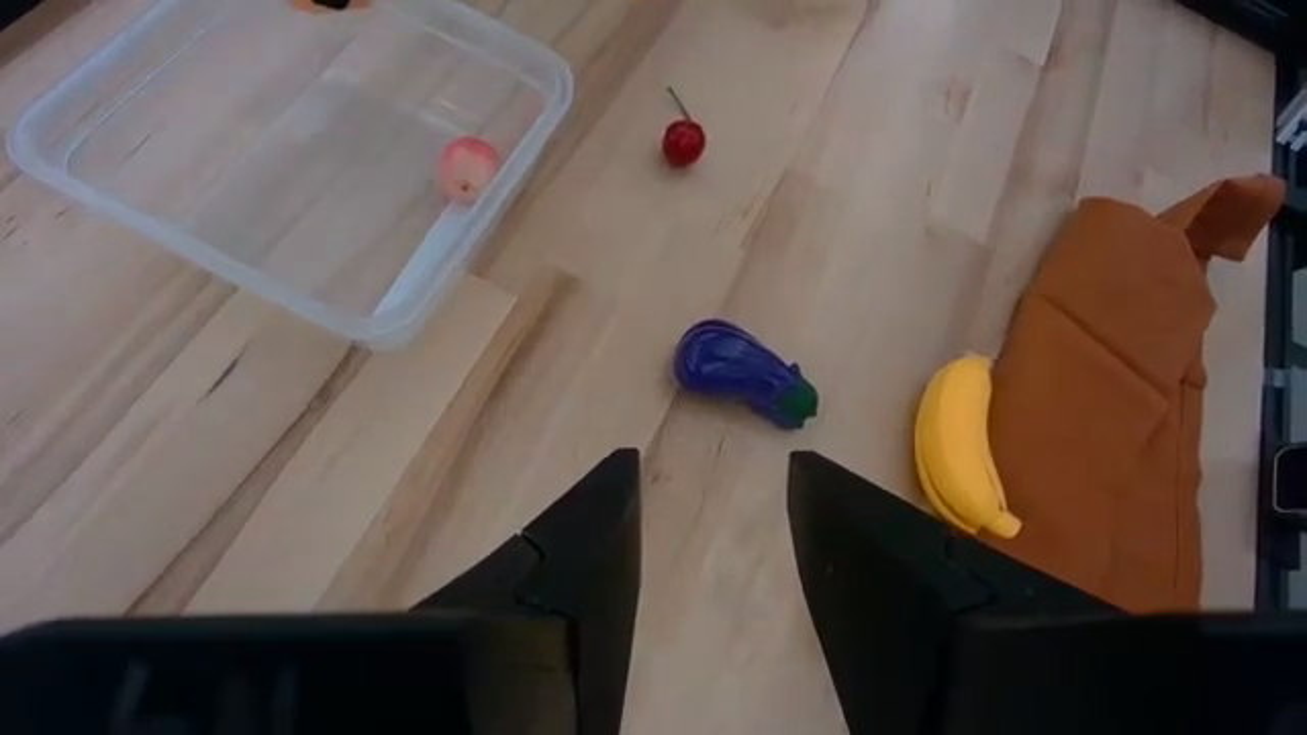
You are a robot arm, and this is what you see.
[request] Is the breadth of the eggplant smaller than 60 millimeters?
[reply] Yes
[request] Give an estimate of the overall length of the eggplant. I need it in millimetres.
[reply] ~73 millimeters
